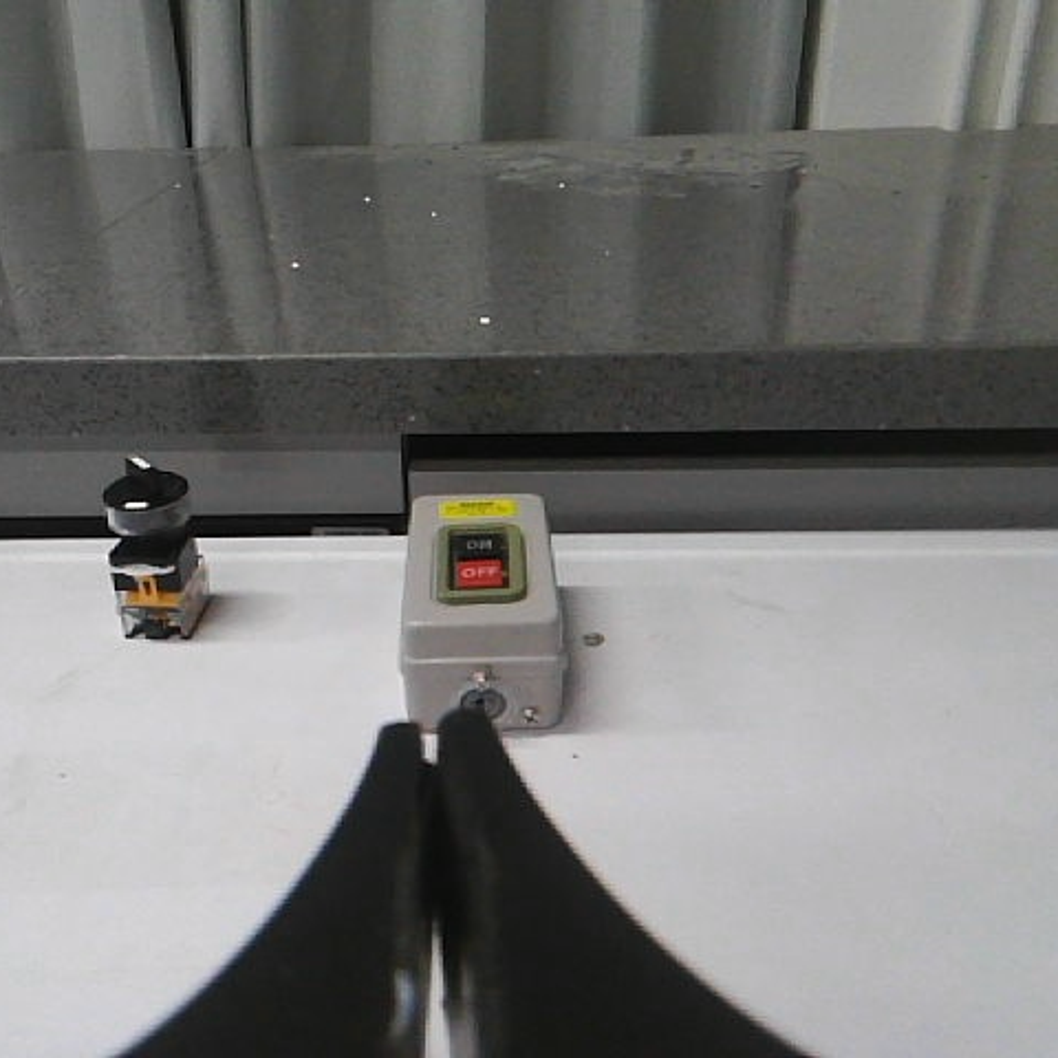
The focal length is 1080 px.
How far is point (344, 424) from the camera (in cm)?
50.4
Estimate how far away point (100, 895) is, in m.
0.338
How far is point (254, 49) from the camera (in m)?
1.018
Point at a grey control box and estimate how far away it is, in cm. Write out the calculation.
Location: (483, 627)
Edge pixels: (402, 611), (560, 611)
Apparent span = 560 - 402 = 158 px
Real span ~ 5.6 cm
Distance from the camera = focal length * real span / apparent span = 1080 * 5.6 / 158 = 38.3 cm
